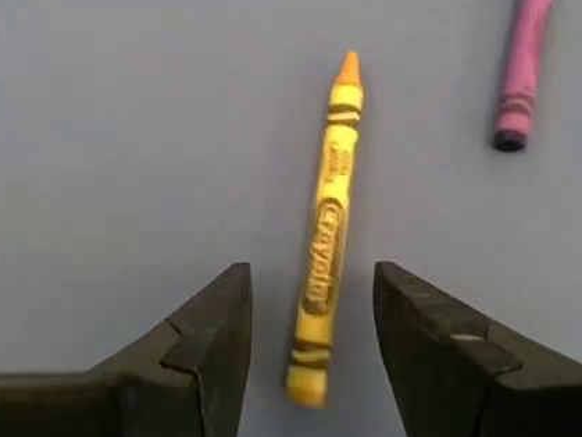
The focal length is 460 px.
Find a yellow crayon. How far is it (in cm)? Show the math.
Location: (322, 266)
Endpoints: (303, 405), (350, 52)
Span in pixels = √((350 - 303)² + (405 - 52)²) = 356 px
Physical span ≈ 9.3 cm
Depth = focal length · physical span / span in pixels = 460 · 9.3 / 356 = 12.0 cm
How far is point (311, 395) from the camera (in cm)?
10.6
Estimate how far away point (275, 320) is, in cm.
11.5
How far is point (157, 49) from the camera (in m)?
0.128
